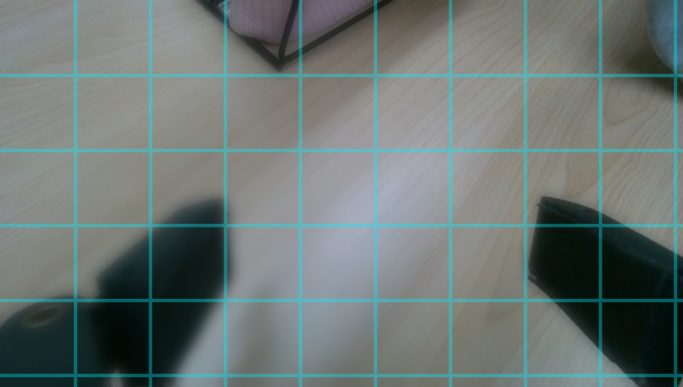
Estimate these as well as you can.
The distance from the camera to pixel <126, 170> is 15.0 cm.
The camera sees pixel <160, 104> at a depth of 16.7 cm.
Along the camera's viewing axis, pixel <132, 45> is 18.4 cm out.
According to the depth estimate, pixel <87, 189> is 14.4 cm from the camera.
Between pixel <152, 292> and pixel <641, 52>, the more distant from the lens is pixel <641, 52>.
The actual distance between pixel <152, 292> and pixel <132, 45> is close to 17.3 cm.
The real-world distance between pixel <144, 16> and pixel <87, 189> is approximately 11.0 cm.
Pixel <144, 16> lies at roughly 19.5 cm from the camera.
